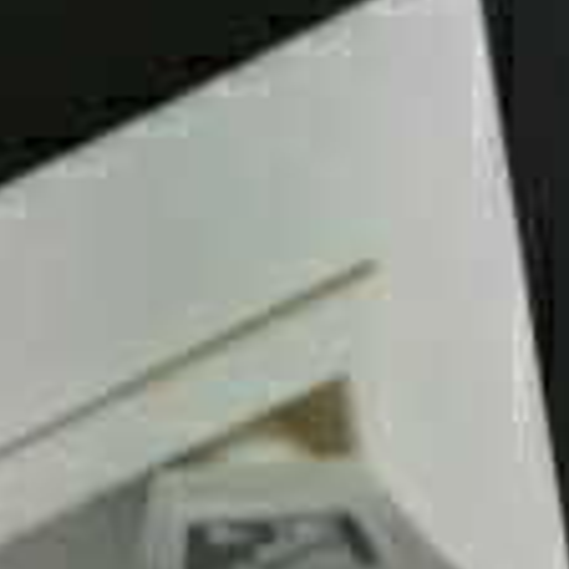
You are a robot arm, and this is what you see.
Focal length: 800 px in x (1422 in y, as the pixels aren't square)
0.073 meters — is the spot at pixel 312,439 closer than that to the camera? Return a boolean.
False
Please give distance of the spot at pixel 403,48 from the spot at pixel 129,83.
It comes to 0.051 meters.
Depth estimate for the spot at pixel 358,449, please.
0.119 meters, roughly.
what is distance of the spot at pixel 129,83 to the camera
It's about 0.143 meters away.
